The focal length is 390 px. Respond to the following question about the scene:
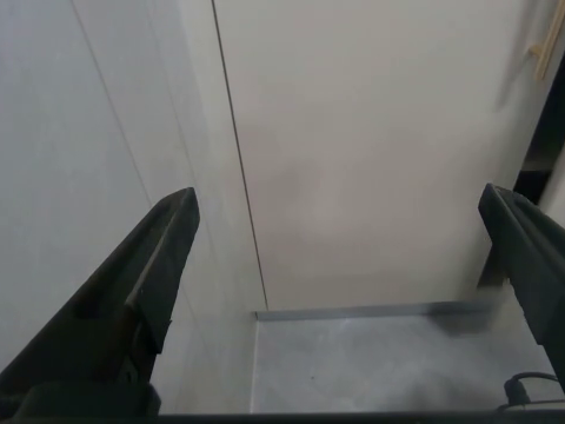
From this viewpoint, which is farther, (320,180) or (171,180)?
(320,180)

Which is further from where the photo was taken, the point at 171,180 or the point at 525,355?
the point at 525,355

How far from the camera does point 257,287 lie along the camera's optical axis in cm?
71.0

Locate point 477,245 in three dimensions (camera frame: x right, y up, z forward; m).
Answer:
(0.334, -0.057, 0.628)

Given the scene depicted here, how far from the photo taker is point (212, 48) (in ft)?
1.442

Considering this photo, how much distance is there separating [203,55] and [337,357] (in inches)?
22.49

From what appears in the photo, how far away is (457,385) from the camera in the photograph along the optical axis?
2.231 ft

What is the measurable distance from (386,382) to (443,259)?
255mm

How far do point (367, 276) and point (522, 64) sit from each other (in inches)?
16.13

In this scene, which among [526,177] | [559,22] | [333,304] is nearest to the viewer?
[559,22]

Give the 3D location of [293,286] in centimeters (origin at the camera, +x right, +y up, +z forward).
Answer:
(2.2, -13.8, 70.5)

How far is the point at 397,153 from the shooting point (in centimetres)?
51.6

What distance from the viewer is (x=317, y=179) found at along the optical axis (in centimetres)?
54.8

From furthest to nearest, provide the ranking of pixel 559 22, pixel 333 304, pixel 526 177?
pixel 333 304
pixel 526 177
pixel 559 22

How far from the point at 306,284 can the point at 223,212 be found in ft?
0.748

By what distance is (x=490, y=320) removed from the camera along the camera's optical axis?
2.453 ft

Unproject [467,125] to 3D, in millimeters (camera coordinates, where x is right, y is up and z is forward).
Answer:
(242, 113, 483)

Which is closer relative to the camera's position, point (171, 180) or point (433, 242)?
point (171, 180)

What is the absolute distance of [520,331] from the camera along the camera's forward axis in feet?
2.378

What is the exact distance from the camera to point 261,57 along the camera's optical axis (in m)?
0.441

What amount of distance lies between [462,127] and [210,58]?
32.6 cm

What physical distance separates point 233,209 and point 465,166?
1.133 ft

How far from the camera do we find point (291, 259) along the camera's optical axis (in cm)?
65.6
